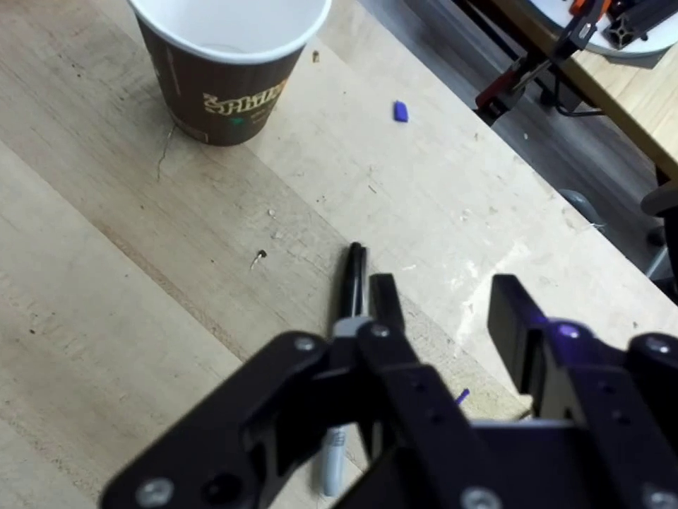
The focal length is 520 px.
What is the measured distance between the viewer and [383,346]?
12.0 centimetres

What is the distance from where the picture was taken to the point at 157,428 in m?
0.265

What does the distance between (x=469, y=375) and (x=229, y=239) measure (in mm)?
163

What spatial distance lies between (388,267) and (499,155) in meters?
0.118

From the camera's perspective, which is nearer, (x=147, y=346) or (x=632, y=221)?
(x=147, y=346)

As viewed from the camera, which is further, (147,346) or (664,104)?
(664,104)

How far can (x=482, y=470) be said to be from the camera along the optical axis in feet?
0.242

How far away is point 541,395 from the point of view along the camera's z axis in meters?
0.127

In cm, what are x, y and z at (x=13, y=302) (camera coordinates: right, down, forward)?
(-16.2, 2.4, 26.3)

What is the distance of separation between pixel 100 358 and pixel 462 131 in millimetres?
262

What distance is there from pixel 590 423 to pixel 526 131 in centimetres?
158.1

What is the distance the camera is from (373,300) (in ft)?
0.500

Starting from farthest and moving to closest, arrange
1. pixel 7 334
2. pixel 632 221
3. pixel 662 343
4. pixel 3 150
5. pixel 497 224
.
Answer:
pixel 632 221 > pixel 497 224 > pixel 3 150 > pixel 7 334 > pixel 662 343

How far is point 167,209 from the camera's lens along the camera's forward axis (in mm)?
292

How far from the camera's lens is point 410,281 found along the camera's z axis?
1.039 ft

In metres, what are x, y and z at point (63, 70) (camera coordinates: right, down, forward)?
(-0.156, -0.104, 0.298)

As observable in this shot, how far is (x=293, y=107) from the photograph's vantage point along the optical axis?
0.327 metres

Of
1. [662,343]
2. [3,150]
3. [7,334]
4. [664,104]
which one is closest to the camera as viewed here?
[662,343]

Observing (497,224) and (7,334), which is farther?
(497,224)

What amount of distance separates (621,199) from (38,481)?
5.445ft

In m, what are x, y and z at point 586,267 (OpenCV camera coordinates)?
(0.170, 0.009, 0.350)

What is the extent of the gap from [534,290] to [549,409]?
23.4cm

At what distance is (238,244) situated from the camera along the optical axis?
297 millimetres
